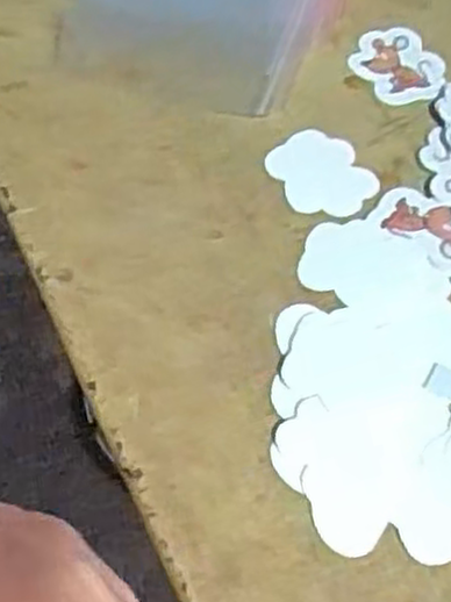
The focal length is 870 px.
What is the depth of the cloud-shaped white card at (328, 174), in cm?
32.3
